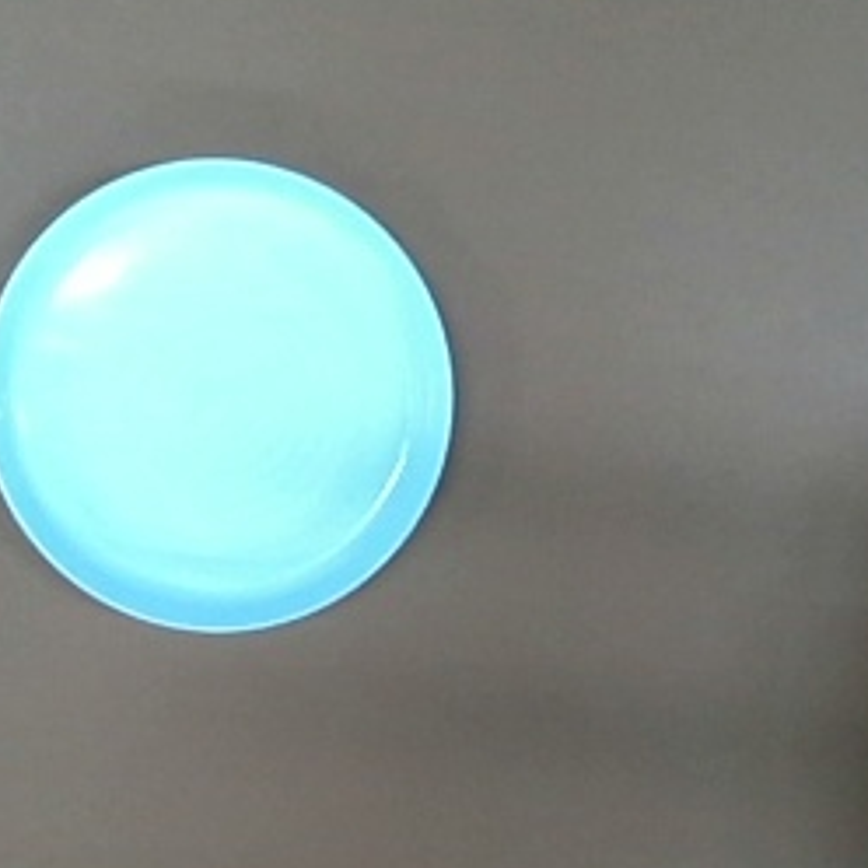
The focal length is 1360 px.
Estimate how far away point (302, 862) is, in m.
0.594
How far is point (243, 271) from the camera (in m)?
0.539
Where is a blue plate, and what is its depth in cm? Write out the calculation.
Position in the image: (215, 372)
Edges: (215, 162), (215, 631)
Size in the image = 631 - 162 = 469 px
Actual size ≈ 18.5 cm
Distance = focal length · actual size / size in the image = 1360 · 18.5 / 469 = 53.6 cm
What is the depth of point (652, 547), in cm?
58.8
